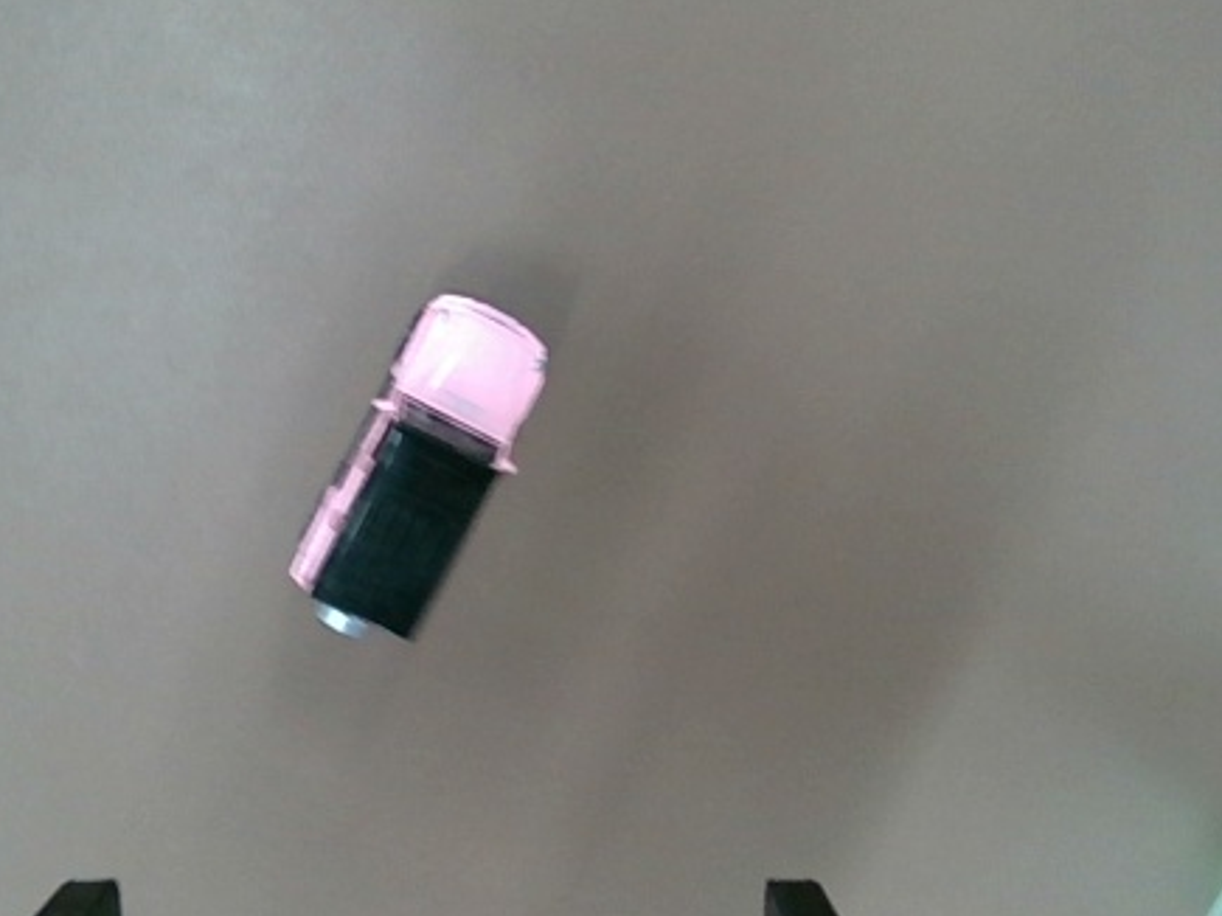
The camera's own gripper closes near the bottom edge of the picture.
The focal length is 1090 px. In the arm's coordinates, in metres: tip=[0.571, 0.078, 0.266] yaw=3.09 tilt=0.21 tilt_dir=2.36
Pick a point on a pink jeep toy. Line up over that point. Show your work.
Pink jeep toy: at (397, 512)
Spot straight below the gripper: (381, 521)
Gap right in the picture ~ 0.006 m
Gap up in the picture ~ 0.003 m
Picture right, in the arm's axes = (cos(yaw), sin(yaw)) = (cos(3.09), sin(3.09)) = (-0.999, 0.052)
Picture up, in the arm's axes = (-sin(yaw), cos(yaw)) = (-0.052, -0.999)
Move = gap right * picture right + gap up * picture up = 0.006 * (-0.999, 0.052) + 0.003 * (-0.052, -0.999) = (-0.006, -0.003) m
New position = tip + move = (0.571, 0.078) + (-0.006, -0.003) = (0.565, 0.075) m
Length of the move = sqrt((-0.006)**2 + (-0.003)**2) = 0.007 m
Lined up to begin with (within 0.02 m)? 0.007 < 0.02, so yes
